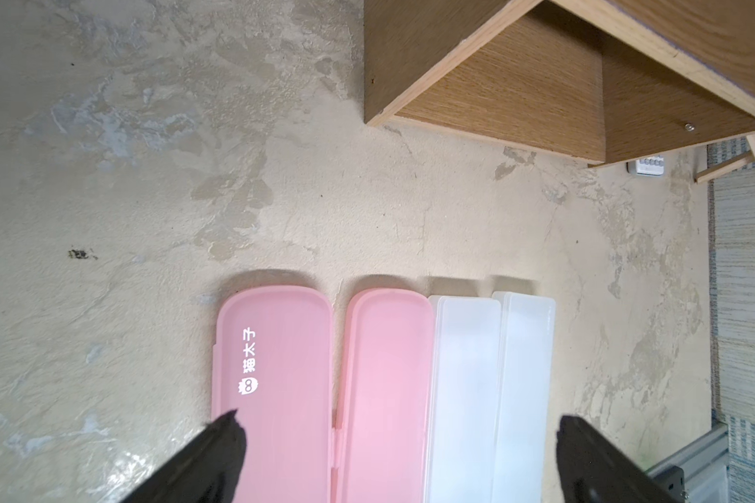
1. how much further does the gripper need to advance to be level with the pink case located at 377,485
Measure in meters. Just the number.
0.083
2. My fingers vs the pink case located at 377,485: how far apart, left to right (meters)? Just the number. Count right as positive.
-0.022
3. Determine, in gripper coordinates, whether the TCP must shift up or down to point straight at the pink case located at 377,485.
down
